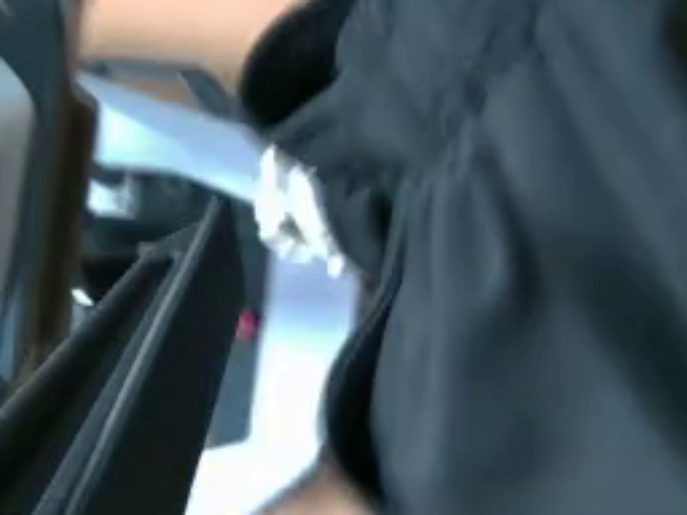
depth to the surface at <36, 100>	433 mm
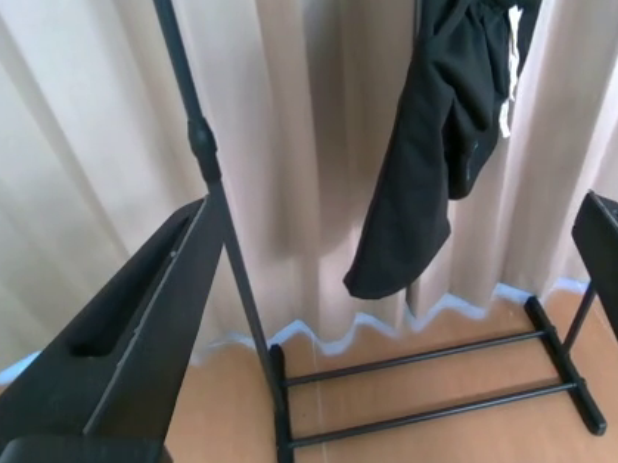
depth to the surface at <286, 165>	1033 mm
